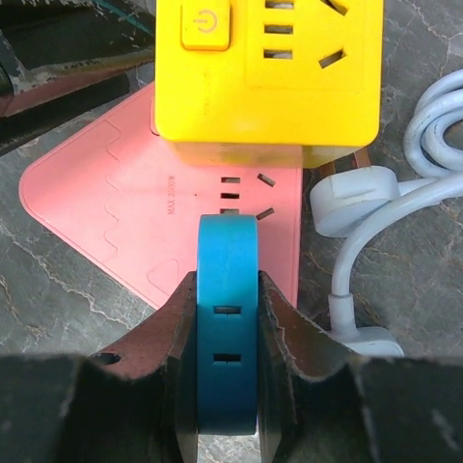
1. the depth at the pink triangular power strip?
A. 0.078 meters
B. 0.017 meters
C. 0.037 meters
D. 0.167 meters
D
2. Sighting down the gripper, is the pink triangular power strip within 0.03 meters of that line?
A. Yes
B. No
B
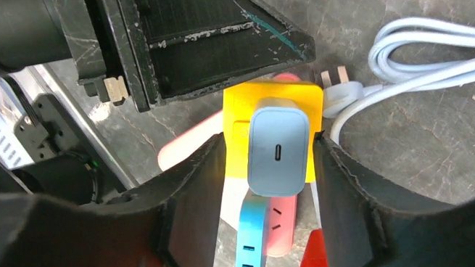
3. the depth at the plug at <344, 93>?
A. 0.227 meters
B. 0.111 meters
A
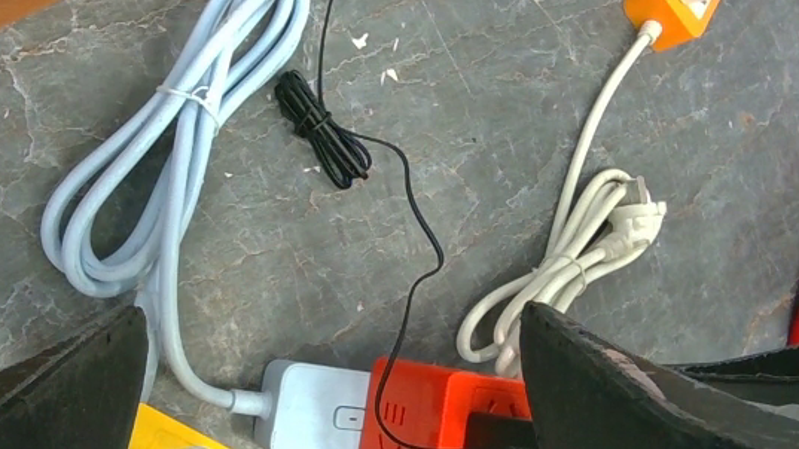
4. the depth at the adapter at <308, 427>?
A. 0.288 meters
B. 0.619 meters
A
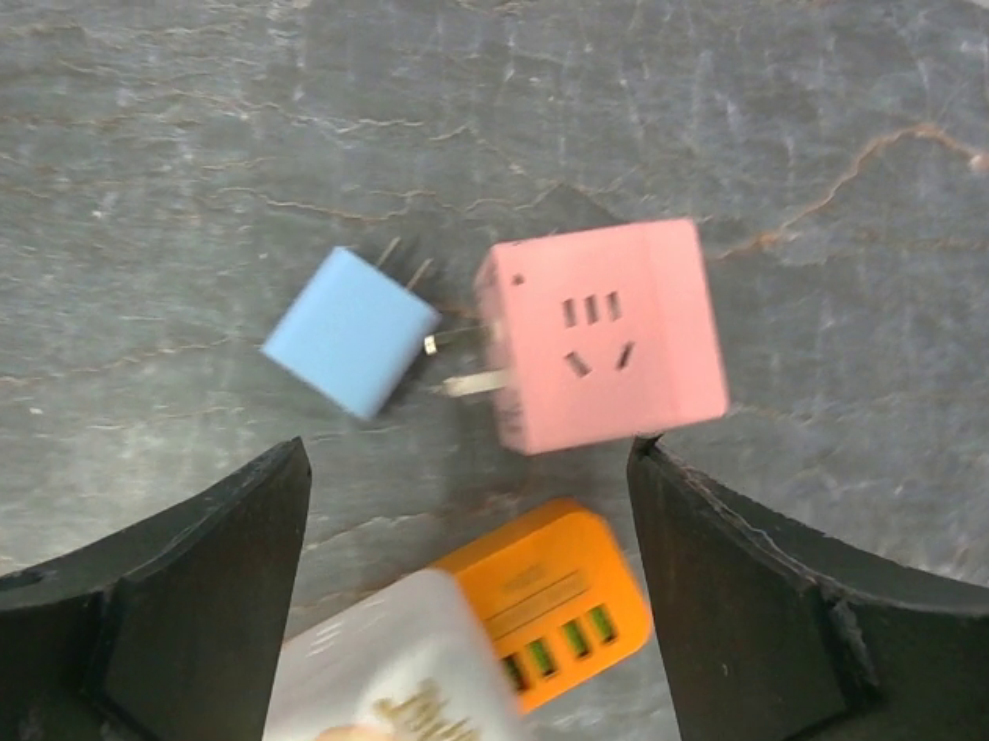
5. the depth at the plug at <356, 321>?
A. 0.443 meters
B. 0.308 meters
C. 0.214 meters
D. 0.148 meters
C
